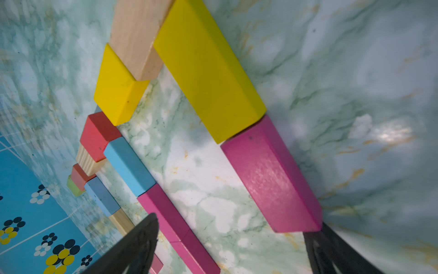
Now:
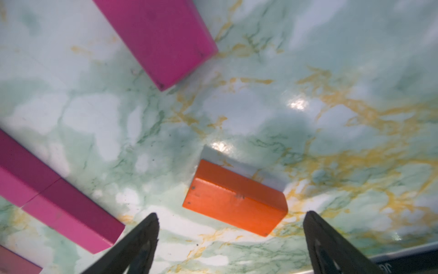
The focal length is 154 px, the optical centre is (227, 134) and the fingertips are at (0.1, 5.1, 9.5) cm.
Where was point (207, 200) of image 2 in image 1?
out of view
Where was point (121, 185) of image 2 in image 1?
[224, 247]
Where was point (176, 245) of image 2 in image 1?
out of view
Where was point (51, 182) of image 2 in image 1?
[186, 232]
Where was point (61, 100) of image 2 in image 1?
[202, 195]
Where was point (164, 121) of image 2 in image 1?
[265, 227]
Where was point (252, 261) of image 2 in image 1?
out of view
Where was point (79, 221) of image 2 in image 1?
[192, 255]
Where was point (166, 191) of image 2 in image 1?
[257, 265]
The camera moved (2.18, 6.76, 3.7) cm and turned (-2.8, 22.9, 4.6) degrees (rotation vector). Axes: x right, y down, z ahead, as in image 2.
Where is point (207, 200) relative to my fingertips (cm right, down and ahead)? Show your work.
Same point in image 1: out of view, so can't triangulate
Depth ≈ 9.4 cm
Right of the camera ≈ -1.2 cm
Down from the camera ≈ 3.8 cm
From the fingertips = (right, down, depth) − fingertips = (-1.2, 3.8, 9.4) − (0.1, 5.1, 9.5) = (-1.3, -1.3, -0.1) cm
Would the fingertips close on that exact spot? maybe
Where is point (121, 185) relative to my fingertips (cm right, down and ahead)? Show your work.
Same point in image 1: (224, 247)
Lens distortion: small, but non-square pixels can throw off triangulation
Depth ≈ 11.2 cm
Right of the camera ≈ -7.8 cm
Down from the camera ≈ 3.5 cm
From the fingertips = (right, down, depth) − fingertips = (-7.8, 3.5, 11.2) − (0.1, 5.1, 9.5) = (-7.9, -1.6, 1.7) cm
Would the fingertips close on that exact spot? no
